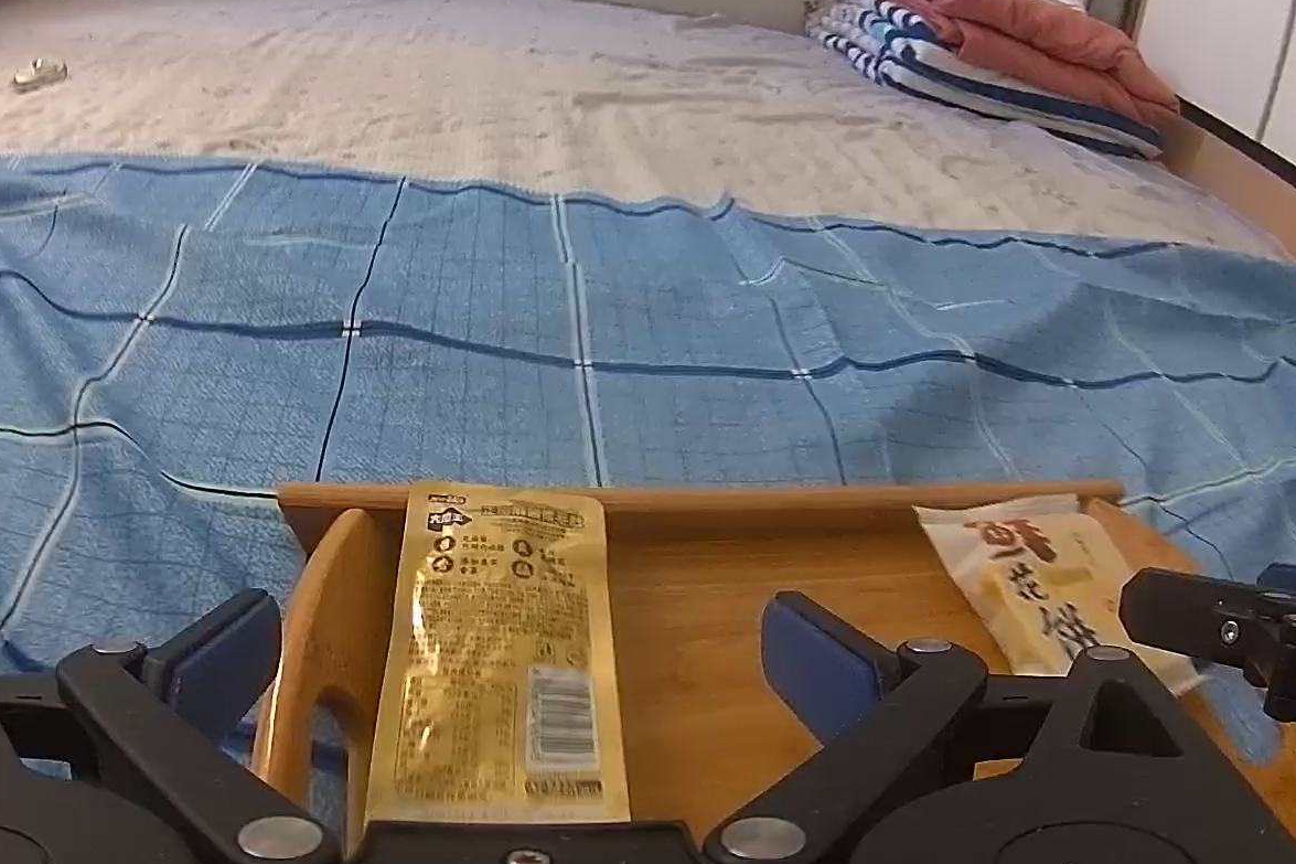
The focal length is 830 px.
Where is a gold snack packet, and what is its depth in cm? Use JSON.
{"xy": [500, 654], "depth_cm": 22.5}
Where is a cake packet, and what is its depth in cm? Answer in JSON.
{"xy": [1029, 588], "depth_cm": 25.3}
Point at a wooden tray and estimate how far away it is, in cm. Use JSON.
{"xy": [753, 577], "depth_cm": 28.0}
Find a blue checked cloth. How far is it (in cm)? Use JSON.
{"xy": [533, 323], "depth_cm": 40.5}
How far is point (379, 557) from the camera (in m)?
0.256
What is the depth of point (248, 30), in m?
0.932
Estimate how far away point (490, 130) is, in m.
0.670
